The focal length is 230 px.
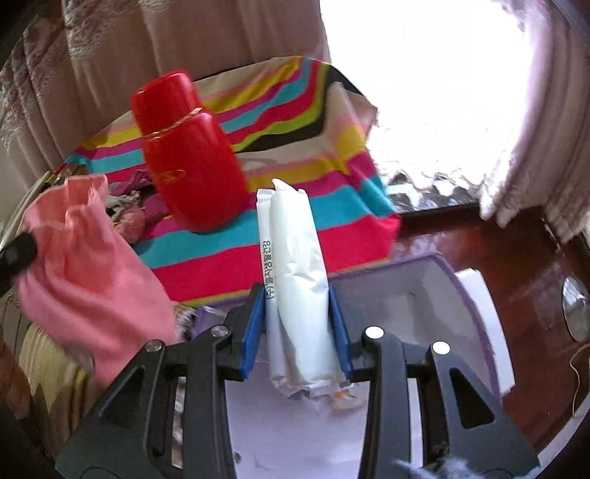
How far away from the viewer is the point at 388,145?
0.791m

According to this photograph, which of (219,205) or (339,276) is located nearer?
(339,276)

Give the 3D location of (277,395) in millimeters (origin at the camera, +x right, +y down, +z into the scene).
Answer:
(-25, 200, 220)

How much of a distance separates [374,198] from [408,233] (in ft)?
2.674

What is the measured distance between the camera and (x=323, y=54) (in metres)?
0.483

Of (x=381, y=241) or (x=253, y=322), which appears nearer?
(x=253, y=322)

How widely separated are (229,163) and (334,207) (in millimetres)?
160

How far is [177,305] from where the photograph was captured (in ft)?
0.792

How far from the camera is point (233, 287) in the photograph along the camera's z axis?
0.265 metres

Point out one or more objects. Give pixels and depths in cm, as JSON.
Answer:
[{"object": "red flask", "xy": [192, 162], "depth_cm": 24.7}, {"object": "purple-rimmed box", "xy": [476, 317], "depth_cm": 18.0}, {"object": "striped cloth", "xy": [332, 162], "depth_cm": 37.8}, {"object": "white wrapped packet", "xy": [295, 265], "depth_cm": 11.3}]

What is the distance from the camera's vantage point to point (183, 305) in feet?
0.812

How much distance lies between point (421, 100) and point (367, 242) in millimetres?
698

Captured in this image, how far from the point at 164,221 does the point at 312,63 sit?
1.459ft

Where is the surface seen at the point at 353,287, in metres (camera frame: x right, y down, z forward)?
(0.064, 0.067, 0.254)

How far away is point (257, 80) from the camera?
54.9 cm

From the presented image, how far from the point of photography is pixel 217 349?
6.9 cm

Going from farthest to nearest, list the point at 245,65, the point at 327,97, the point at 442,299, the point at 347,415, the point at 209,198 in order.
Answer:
the point at 245,65 > the point at 327,97 > the point at 209,198 > the point at 442,299 > the point at 347,415

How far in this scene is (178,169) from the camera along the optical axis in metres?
0.244
